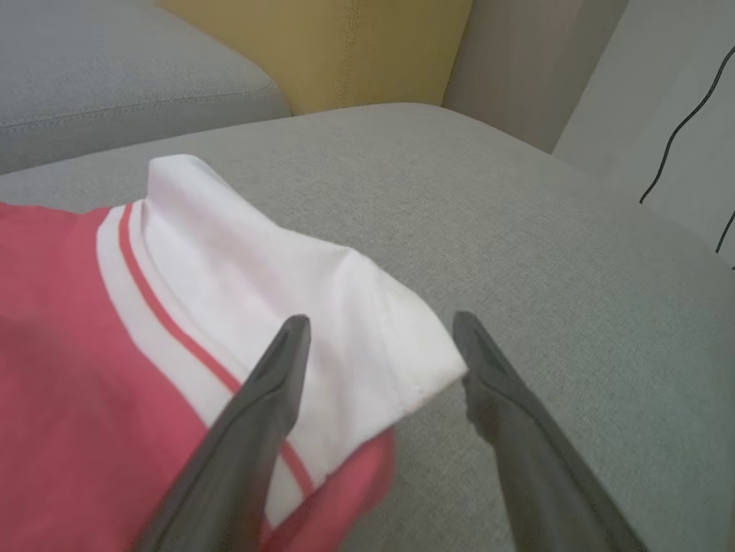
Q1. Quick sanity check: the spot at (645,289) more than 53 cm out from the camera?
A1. No.

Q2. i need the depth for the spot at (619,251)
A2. 35.3 cm.

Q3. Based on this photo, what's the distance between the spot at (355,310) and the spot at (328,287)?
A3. 1.4 cm.

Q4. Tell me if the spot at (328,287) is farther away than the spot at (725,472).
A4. No.

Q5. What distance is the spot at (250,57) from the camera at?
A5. 68.1 cm.

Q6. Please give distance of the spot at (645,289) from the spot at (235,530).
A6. 37.0 cm.

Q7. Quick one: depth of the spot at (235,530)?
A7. 5.9 cm.

